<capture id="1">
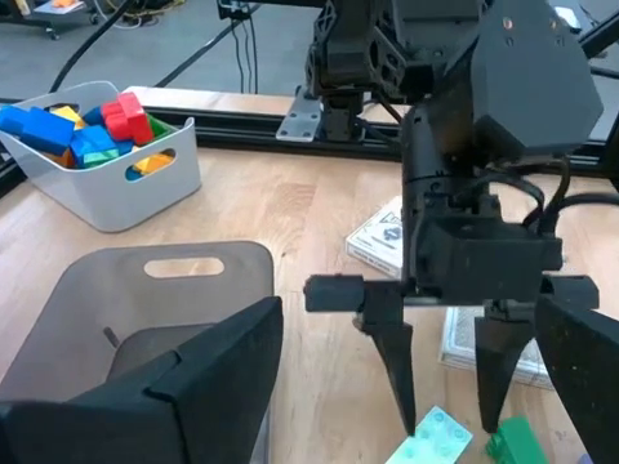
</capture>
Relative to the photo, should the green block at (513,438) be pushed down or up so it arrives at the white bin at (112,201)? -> up
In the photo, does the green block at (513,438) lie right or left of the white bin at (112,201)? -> right
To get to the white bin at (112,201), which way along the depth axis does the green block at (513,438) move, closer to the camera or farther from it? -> farther
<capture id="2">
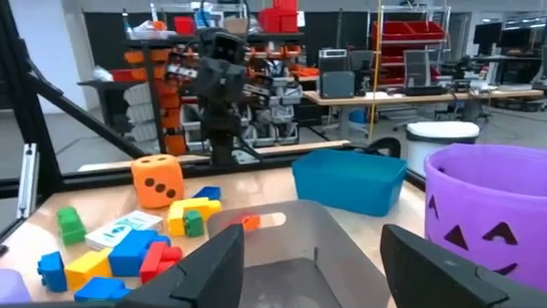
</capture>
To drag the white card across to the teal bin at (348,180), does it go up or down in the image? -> up
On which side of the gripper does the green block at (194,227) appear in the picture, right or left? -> left
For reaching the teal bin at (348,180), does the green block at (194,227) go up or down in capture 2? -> up
